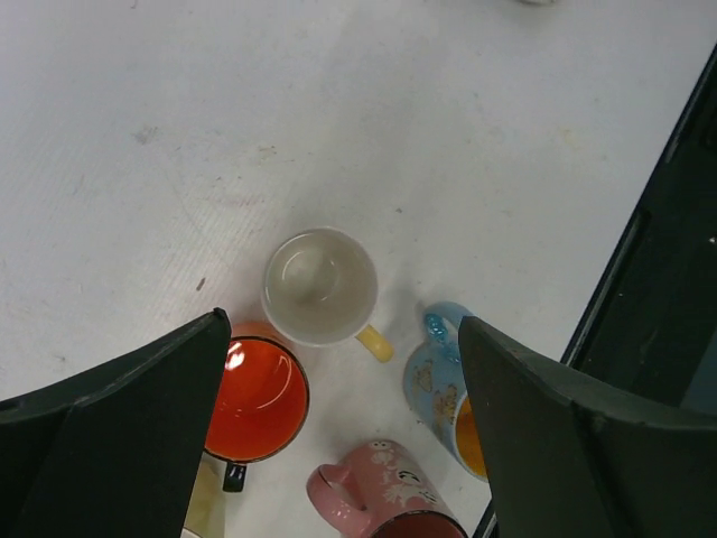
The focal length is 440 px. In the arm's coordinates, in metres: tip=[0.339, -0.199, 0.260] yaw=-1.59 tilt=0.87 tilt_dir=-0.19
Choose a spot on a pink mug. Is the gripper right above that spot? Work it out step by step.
Pink mug: at (381, 499)
Going straight down, the gripper lands at: (299, 284)
Offset right in the image ~ 0.055 m
Offset up in the image ~ -0.150 m
Image right, in the arm's axes = (cos(yaw), sin(yaw)) = (cos(-1.59), sin(-1.59)) = (-0.019, -1.000)
Image up, in the arm's axes = (-sin(yaw), cos(yaw)) = (1.000, -0.019)
Move = offset right * image right + offset up * image up = 0.055 * (-0.019, -1.000) + (-0.150) * (1.000, -0.019) = (-0.151, -0.052) m
New position = tip + move = (0.339, -0.199) + (-0.151, -0.052) = (0.188, -0.251) m
Distance to move = sqrt((-0.151)**2 + (-0.052)**2) = 0.160 m
Lined up (within 0.02 m)? 0.160 >= 0.02, so no
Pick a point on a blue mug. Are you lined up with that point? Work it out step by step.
Blue mug: at (443, 381)
Going straight down, the gripper lands at: (299, 284)
Offset right in the image ~ 0.104 m
Offset up in the image ~ -0.069 m
Image right, in the arm's axes = (cos(yaw), sin(yaw)) = (cos(-1.59), sin(-1.59)) = (-0.019, -1.000)
Image up, in the arm's axes = (-sin(yaw), cos(yaw)) = (1.000, -0.019)
Move = offset right * image right + offset up * image up = 0.104 * (-0.019, -1.000) + (-0.069) * (1.000, -0.019) = (-0.071, -0.103) m
New position = tip + move = (0.339, -0.199) + (-0.071, -0.103) = (0.268, -0.302) m
Distance to move = sqrt((-0.071)**2 + (-0.103)**2) = 0.125 m
Lined up (within 0.02 m)? 0.125 >= 0.02, so no
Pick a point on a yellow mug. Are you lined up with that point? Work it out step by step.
Yellow mug: at (320, 287)
Going straight down, the gripper lands at: (299, 284)
Offset right in the image ~ 0.019 m
Offset up in the image ~ -0.003 m
Image right, in the arm's axes = (cos(yaw), sin(yaw)) = (cos(-1.59), sin(-1.59)) = (-0.019, -1.000)
Image up, in the arm's axes = (-sin(yaw), cos(yaw)) = (1.000, -0.019)
Move = offset right * image right + offset up * image up = 0.019 * (-0.019, -1.000) + (-0.003) * (1.000, -0.019) = (-0.003, -0.019) m
New position = tip + move = (0.339, -0.199) + (-0.003, -0.019) = (0.336, -0.218) m
Distance to move = sqrt((-0.003)**2 + (-0.019)**2) = 0.019 m
Lined up (within 0.02 m)? 0.019 < 0.02, so yes
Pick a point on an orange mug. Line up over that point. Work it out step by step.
Orange mug: at (260, 398)
Going straight down, the gripper lands at: (299, 284)
Offset right in the image ~ -0.033 m
Offset up in the image ~ -0.099 m
Image right, in the arm's axes = (cos(yaw), sin(yaw)) = (cos(-1.59), sin(-1.59)) = (-0.019, -1.000)
Image up, in the arm's axes = (-sin(yaw), cos(yaw)) = (1.000, -0.019)
Move = offset right * image right + offset up * image up = -0.033 * (-0.019, -1.000) + (-0.099) * (1.000, -0.019) = (-0.098, 0.035) m
New position = tip + move = (0.339, -0.199) + (-0.098, 0.035) = (0.241, -0.164) m
Distance to move = sqrt((-0.098)**2 + 0.035**2) = 0.104 m
Lined up already (within 0.02 m)? 0.104 >= 0.02, so no
